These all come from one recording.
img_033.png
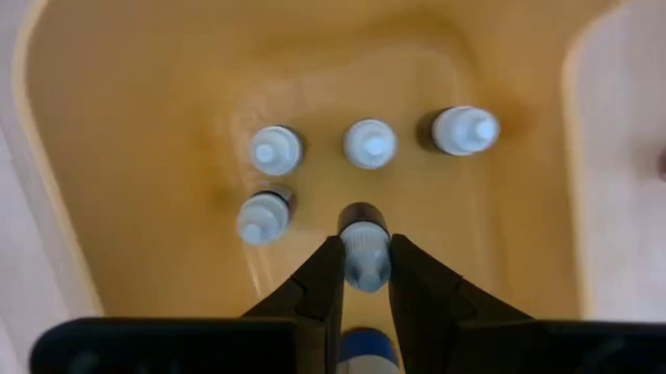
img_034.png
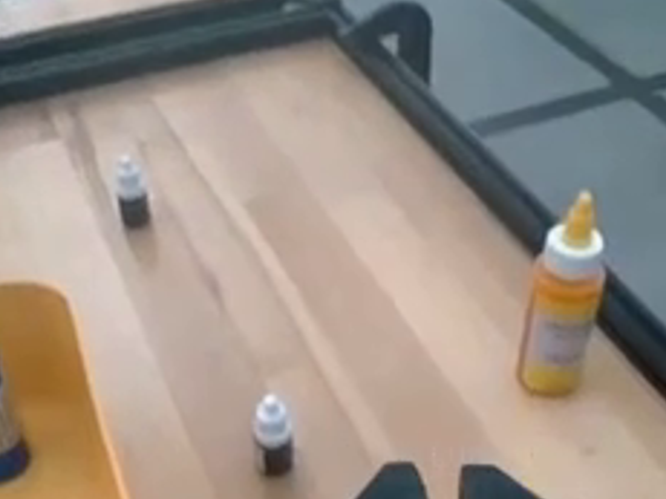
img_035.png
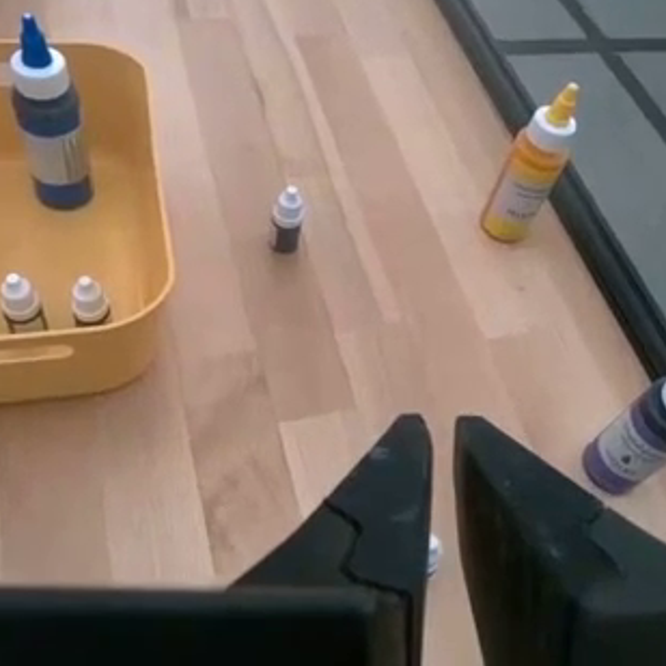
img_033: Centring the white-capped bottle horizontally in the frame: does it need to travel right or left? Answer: left
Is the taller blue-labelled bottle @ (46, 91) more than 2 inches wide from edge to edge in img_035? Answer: no
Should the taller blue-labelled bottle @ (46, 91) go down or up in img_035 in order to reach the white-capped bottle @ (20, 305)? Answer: down
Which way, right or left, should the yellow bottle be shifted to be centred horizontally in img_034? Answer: left
